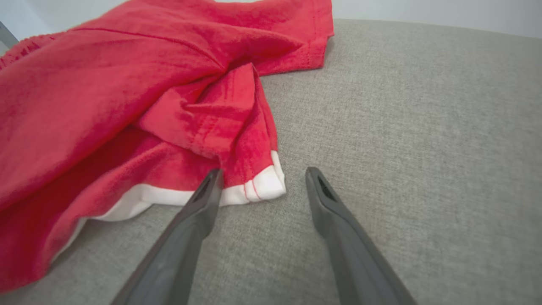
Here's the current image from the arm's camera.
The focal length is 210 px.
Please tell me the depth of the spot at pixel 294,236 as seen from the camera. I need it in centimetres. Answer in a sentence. The spot at pixel 294,236 lies at roughly 9.0 cm from the camera.
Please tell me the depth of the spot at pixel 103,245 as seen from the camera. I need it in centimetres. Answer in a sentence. The spot at pixel 103,245 lies at roughly 10.4 cm from the camera.
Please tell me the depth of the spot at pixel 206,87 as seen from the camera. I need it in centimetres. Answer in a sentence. The spot at pixel 206,87 lies at roughly 12.8 cm from the camera.
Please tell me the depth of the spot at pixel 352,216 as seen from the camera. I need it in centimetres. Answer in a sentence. The spot at pixel 352,216 lies at roughly 7.9 cm from the camera.
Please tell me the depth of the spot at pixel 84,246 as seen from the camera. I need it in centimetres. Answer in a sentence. The spot at pixel 84,246 lies at roughly 10.6 cm from the camera.
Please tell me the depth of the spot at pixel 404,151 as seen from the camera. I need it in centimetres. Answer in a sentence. The spot at pixel 404,151 lies at roughly 10.4 cm from the camera.
